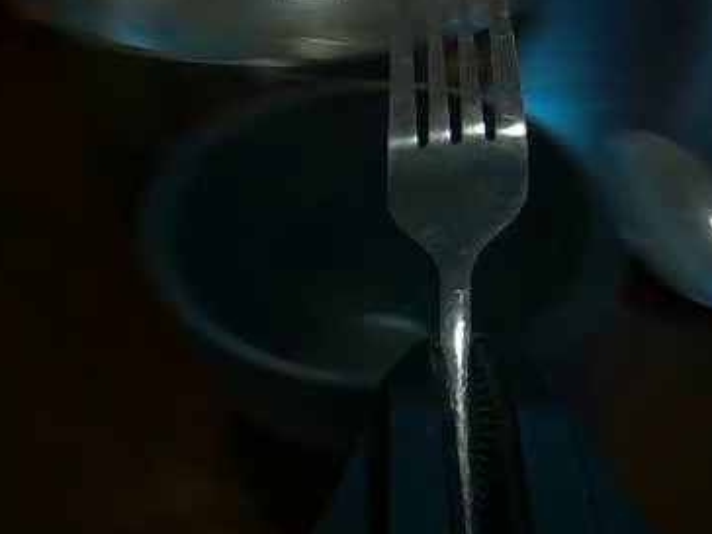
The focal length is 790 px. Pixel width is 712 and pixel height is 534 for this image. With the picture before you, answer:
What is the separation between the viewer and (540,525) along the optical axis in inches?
2.82

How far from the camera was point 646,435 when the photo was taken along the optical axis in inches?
7.86

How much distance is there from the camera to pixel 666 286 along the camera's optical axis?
9.22 inches

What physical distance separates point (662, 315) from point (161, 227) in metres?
0.14

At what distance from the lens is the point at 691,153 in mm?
279

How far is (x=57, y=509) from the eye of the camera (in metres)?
0.19

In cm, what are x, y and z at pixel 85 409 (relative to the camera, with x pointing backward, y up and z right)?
(-20.9, -3.7, -7.1)

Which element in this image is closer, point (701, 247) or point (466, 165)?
point (466, 165)

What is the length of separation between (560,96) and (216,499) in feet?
0.67

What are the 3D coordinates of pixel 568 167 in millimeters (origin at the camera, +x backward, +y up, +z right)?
(-168, 21, 45)

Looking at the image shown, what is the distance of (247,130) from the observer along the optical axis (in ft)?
0.64

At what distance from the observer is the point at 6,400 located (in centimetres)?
21.2

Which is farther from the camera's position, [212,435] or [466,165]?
[212,435]

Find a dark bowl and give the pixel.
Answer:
(325, 272)

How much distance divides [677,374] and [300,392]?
11.7 centimetres

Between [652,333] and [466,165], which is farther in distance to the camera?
[652,333]

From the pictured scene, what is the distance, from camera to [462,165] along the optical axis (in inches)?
5.02

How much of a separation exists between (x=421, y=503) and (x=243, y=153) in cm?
13.5
